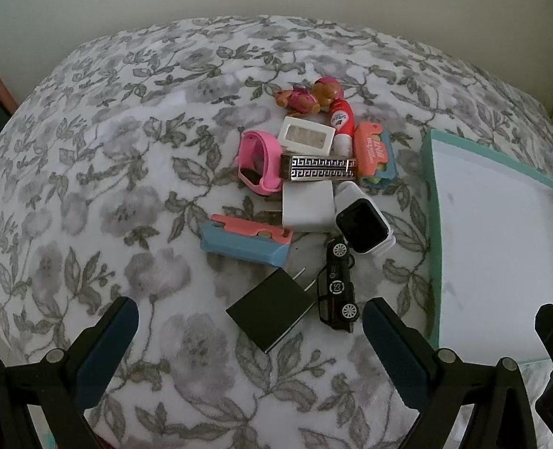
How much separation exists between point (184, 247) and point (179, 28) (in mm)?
500

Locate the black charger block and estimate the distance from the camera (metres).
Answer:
[269, 313], 0.175 metres

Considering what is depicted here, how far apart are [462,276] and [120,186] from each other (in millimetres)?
363

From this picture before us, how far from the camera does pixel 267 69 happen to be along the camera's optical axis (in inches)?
12.74

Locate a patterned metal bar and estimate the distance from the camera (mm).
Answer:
[318,170], 214 mm

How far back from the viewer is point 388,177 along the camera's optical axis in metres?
0.229

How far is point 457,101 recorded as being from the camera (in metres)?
0.299

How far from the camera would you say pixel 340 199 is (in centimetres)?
22.3

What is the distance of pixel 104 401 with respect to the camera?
0.527 ft

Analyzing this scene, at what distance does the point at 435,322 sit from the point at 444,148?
0.194 meters

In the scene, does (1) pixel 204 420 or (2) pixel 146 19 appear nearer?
(1) pixel 204 420

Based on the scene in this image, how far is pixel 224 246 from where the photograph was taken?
198 millimetres

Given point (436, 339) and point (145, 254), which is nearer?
point (436, 339)

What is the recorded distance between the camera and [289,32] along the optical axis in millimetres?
383

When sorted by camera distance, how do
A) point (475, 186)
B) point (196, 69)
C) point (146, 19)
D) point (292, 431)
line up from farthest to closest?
1. point (146, 19)
2. point (196, 69)
3. point (475, 186)
4. point (292, 431)

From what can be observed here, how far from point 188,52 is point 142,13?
0.997ft

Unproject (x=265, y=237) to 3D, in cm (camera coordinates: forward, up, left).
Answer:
(20.1, -1.0, 0.8)

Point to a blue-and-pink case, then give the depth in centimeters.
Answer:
(245, 244), 19.5 centimeters

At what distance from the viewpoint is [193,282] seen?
0.210 m

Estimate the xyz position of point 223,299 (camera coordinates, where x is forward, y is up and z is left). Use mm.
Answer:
(205, -60, 42)

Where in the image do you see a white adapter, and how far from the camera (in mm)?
(308, 207), 210 mm

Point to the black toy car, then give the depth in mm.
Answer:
[336, 289], 177 mm
